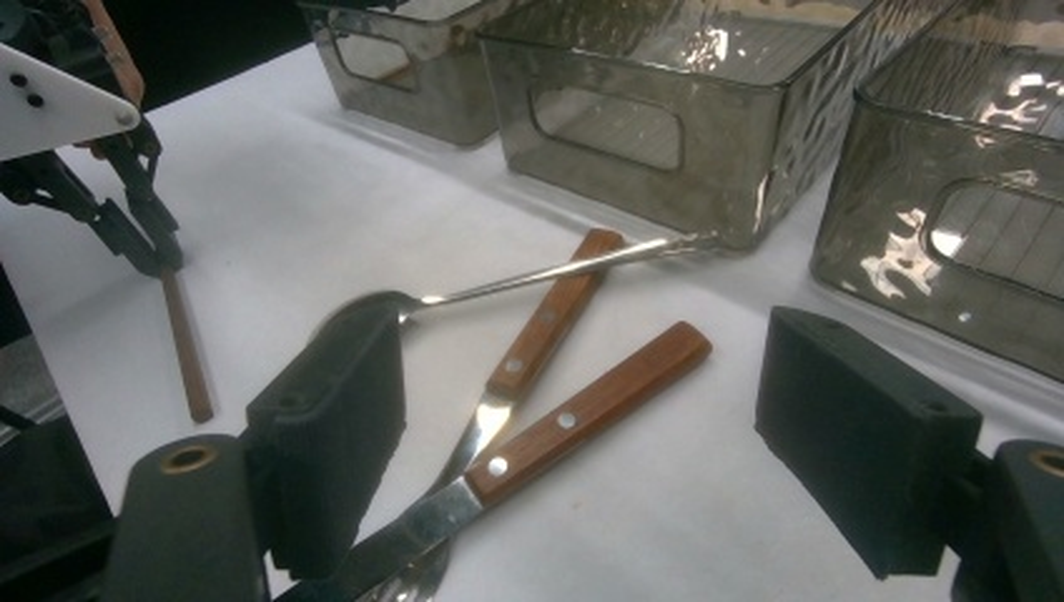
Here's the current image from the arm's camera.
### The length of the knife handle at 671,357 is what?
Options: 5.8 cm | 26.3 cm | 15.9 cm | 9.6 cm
9.6 cm

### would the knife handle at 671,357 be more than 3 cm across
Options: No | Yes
No

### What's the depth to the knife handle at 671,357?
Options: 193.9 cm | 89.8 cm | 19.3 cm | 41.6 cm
19.3 cm

